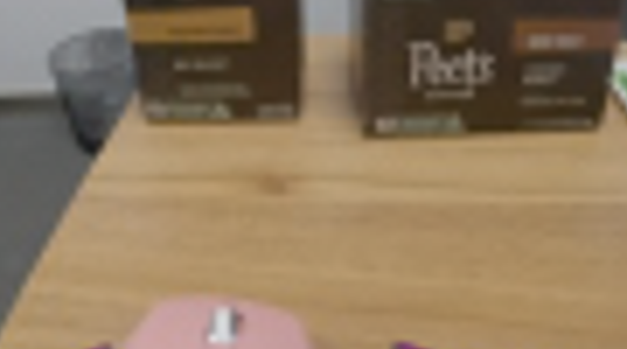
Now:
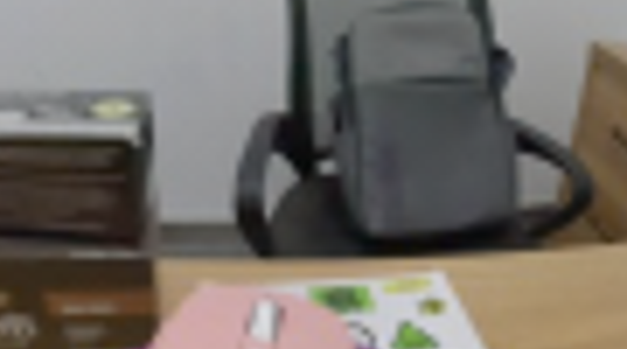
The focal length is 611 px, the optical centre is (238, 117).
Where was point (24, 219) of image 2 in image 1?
out of view
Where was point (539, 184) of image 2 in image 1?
out of view
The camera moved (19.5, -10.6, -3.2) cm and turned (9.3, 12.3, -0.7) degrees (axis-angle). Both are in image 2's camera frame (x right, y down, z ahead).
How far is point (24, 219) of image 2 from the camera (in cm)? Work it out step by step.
Match in image 1: out of view, so can't triangulate
Depth: about 34.7 cm
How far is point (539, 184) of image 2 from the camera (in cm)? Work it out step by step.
Match in image 1: out of view, so can't triangulate
Depth: about 179.3 cm
